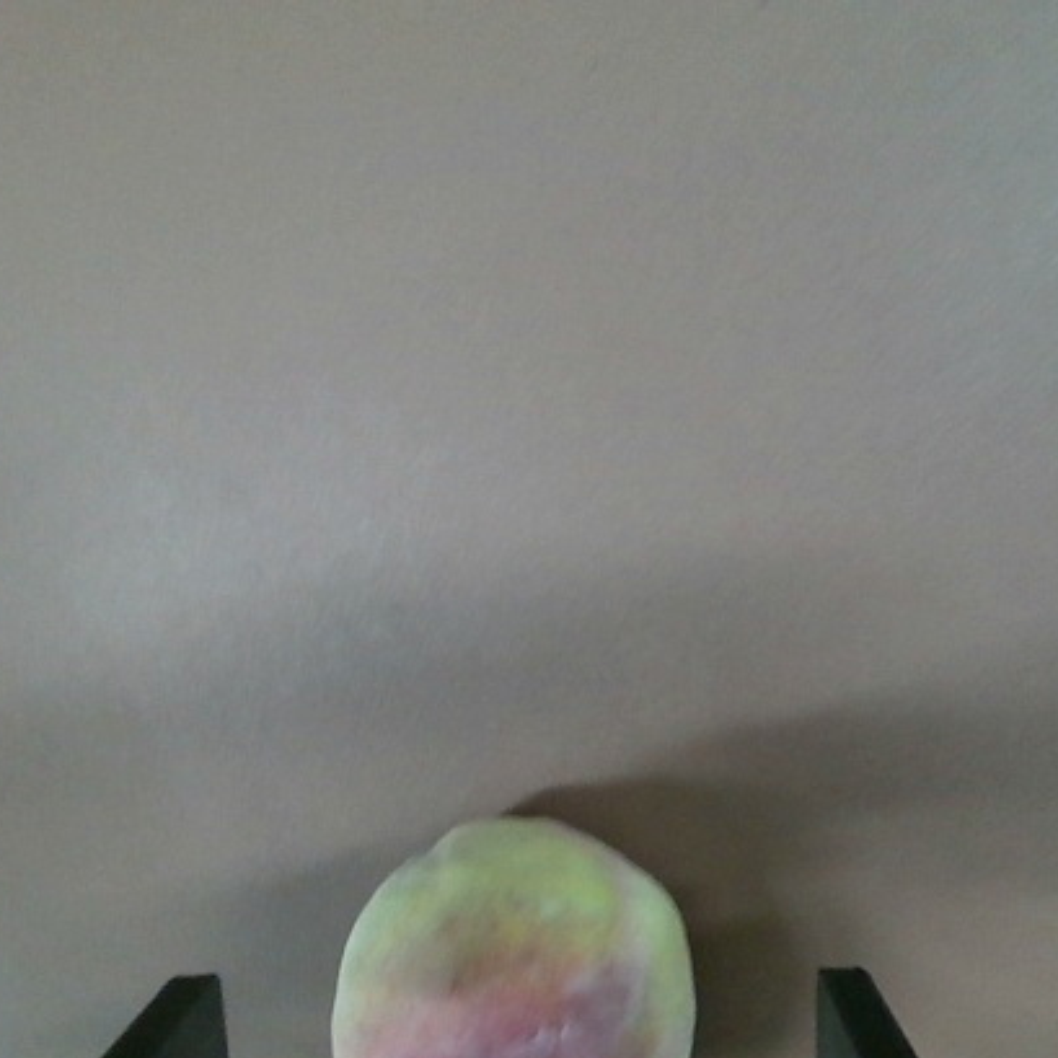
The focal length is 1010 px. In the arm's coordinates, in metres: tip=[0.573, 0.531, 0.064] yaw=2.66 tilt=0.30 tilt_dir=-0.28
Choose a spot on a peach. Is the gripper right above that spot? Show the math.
Peach: at (516, 1007)
Where the gripper would land: (557, 937)
Offset right in the picture ~ -0.005 m
Offset up in the picture ~ -0.009 m
Picture right, in the arm's axes = (cos(yaw), sin(yaw)) = (cos(2.66), sin(2.66)) = (-0.886, 0.463)
Picture up, in the arm's axes = (-sin(yaw), cos(yaw)) = (-0.463, -0.886)
Move = offset right * picture right + offset up * picture up = -0.005 * (-0.886, 0.463) + (-0.009) * (-0.463, -0.886) = (0.009, 0.006) m
New position = tip + move = (0.573, 0.531) + (0.009, 0.006) = (0.582, 0.537) m
Length of the move = sqrt(0.009**2 + 0.006**2) = 0.011 m
Lined up (within 0.02 m)? 0.011 < 0.02, so yes
